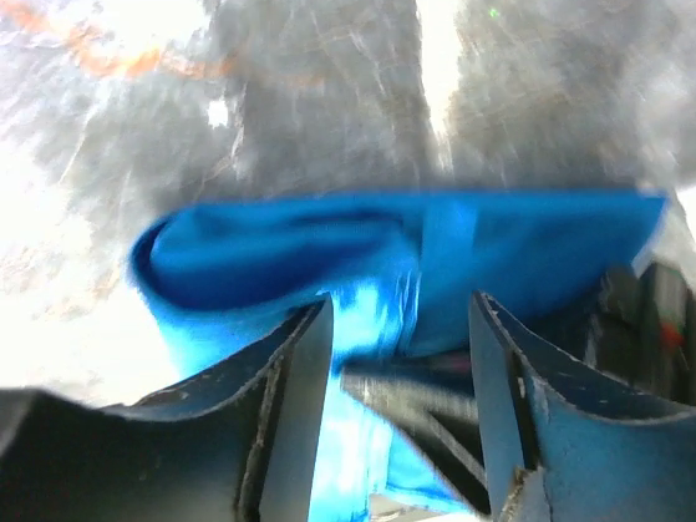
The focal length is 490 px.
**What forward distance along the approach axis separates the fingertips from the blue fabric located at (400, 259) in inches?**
Around 0.6 inches

